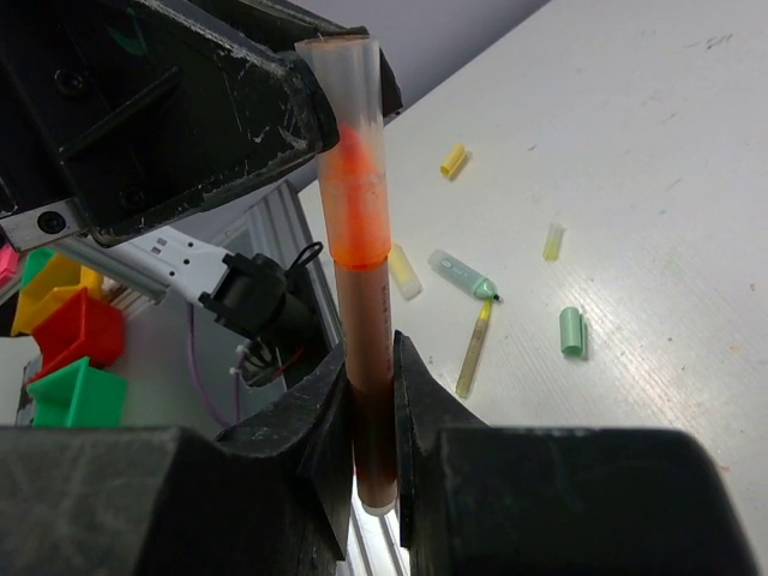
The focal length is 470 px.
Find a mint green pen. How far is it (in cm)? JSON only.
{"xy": [462, 271], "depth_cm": 51.9}
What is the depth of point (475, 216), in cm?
56.0
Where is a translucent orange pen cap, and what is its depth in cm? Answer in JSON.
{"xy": [346, 108], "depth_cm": 7.6}
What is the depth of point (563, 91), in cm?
58.0
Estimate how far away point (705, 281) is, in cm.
40.2
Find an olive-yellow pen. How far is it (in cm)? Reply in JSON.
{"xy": [471, 348], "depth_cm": 48.0}
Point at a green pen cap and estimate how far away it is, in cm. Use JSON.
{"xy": [573, 330], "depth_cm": 42.3}
